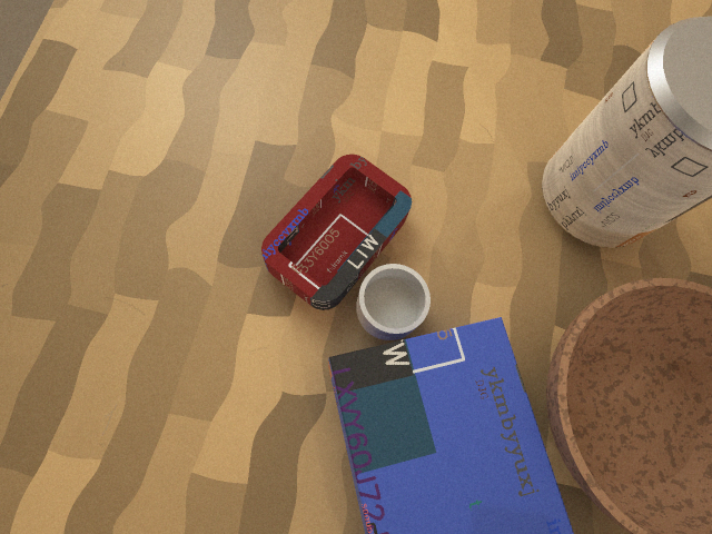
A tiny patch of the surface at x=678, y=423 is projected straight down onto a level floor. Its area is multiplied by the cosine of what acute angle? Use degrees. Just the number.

0

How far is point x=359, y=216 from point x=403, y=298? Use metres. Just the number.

0.054

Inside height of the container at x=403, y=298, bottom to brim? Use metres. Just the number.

0.018

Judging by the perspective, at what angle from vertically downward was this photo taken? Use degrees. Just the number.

18

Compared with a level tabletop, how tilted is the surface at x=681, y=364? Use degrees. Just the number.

49

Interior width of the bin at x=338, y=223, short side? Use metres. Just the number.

0.034

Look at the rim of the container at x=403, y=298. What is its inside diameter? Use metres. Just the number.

0.033

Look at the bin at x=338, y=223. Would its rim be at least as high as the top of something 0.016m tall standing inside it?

no

